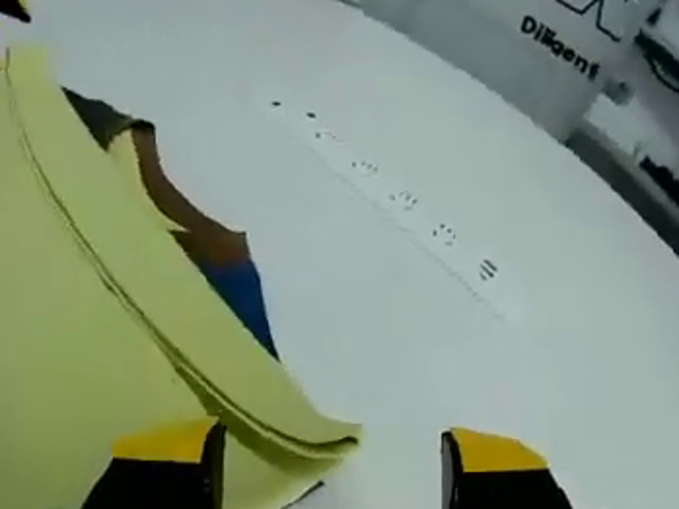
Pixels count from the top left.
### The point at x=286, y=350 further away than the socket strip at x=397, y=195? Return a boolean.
false

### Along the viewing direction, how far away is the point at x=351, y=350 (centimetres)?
22.8cm

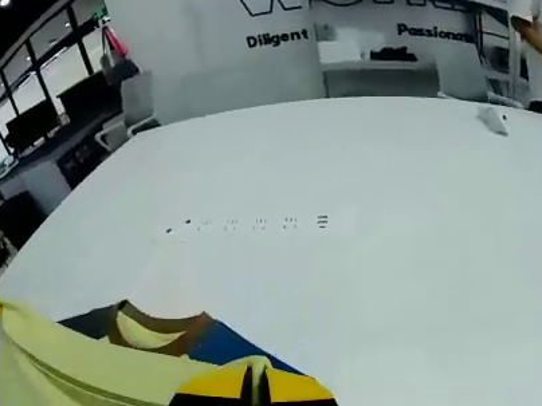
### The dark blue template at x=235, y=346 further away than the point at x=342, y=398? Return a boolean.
true

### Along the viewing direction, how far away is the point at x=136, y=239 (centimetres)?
41.7cm

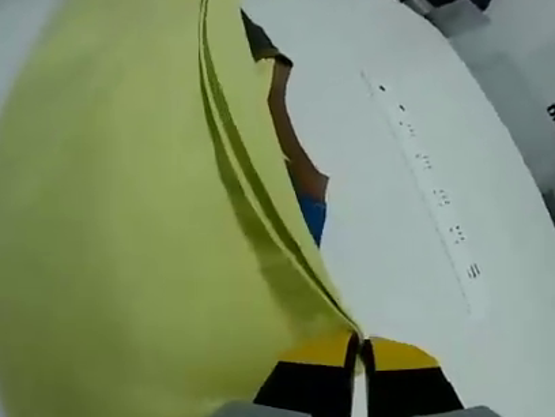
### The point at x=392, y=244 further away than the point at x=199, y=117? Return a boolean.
true

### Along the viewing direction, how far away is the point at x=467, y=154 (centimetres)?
34.1cm

